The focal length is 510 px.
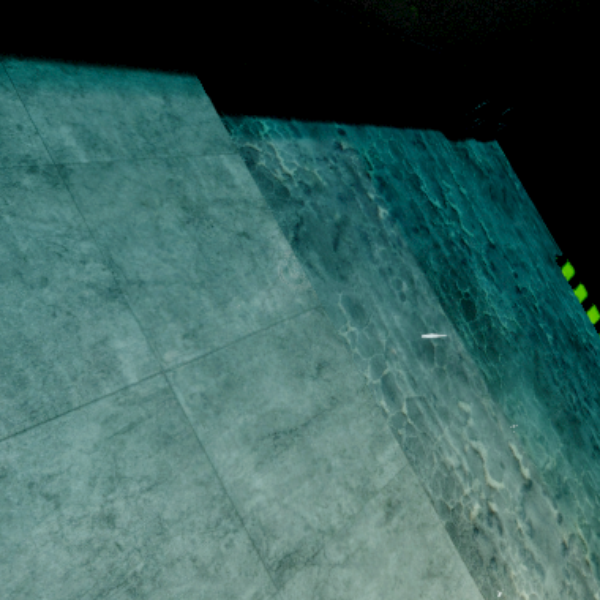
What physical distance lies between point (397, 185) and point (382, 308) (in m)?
2.02

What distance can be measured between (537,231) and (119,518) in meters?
8.67

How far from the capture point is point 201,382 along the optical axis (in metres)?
2.85

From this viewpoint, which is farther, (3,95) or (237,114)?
(237,114)

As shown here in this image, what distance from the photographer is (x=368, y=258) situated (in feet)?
16.7

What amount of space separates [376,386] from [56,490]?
264 centimetres

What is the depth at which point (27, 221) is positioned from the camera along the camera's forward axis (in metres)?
2.71

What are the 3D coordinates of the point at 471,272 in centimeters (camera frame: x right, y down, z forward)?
(229, -37, 642)

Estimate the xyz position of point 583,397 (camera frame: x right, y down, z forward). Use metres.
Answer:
(4.24, 1.45, 7.00)

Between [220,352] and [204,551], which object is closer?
[204,551]

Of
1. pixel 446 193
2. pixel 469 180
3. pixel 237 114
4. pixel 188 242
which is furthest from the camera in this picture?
pixel 469 180

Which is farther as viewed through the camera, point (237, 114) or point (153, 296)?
point (237, 114)

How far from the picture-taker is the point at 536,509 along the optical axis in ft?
16.4

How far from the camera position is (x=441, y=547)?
10.8ft

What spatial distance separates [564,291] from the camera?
844cm

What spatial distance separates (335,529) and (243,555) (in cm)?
59

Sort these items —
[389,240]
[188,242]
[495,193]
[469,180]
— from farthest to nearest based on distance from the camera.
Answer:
[495,193]
[469,180]
[389,240]
[188,242]

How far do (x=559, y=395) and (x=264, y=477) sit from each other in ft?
17.4

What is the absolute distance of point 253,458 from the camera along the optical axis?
2.83 meters

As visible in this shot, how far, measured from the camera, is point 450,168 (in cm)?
751

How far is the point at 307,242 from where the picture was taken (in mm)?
4606

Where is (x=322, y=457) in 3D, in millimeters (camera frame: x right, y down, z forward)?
(158, 950, 3073)

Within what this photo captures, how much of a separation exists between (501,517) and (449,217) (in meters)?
3.86
